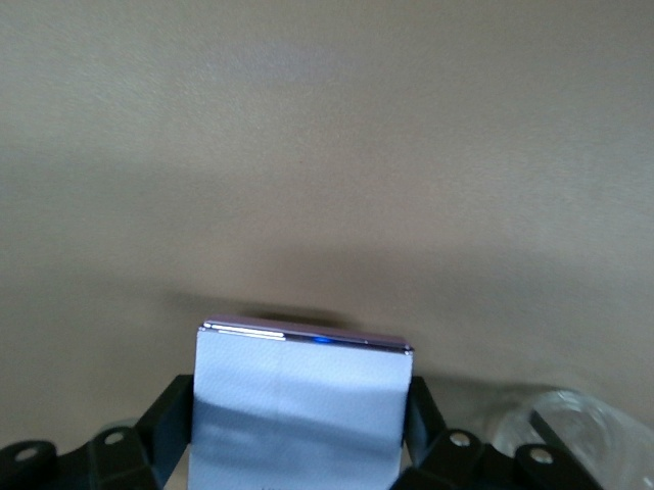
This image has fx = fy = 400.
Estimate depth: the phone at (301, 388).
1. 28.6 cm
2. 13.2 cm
2
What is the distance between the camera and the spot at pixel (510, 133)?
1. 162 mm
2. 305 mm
1
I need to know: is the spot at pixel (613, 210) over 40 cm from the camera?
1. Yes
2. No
2
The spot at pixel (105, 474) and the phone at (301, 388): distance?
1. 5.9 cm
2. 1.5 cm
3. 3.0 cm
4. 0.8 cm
1
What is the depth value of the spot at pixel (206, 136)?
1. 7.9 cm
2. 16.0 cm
2
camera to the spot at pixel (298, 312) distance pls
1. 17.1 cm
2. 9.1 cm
1
